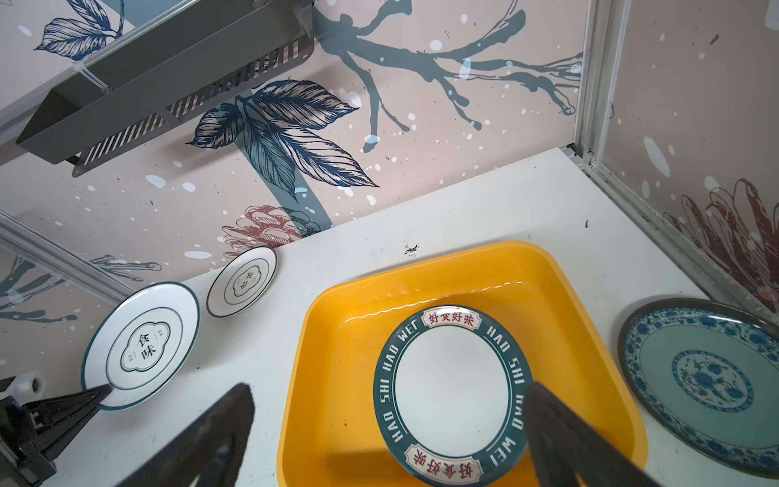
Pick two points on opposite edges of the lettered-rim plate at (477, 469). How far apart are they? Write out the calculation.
Actual span: about 15.6 cm
Edges: (373, 389), (514, 401)
Apparent span = sqrt((514 - 373)^2 + (401 - 389)^2) = 142 px
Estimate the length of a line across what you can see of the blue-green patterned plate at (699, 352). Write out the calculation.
Actual span: about 14.5 cm
Edges: (698, 299), (698, 450)
Apparent span = 450 - 299 = 151 px
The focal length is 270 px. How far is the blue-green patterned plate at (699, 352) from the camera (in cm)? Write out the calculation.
Distance = focal length * actual span / apparent span = 270 * 14.5 / 151 = 25.9 cm
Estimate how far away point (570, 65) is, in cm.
47.4
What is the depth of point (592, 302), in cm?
35.4
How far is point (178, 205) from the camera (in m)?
0.617
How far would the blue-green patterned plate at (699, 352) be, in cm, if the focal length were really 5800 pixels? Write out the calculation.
Distance = focal length * actual span / apparent span = 5800 * 14.5 / 151 = 557.0 cm
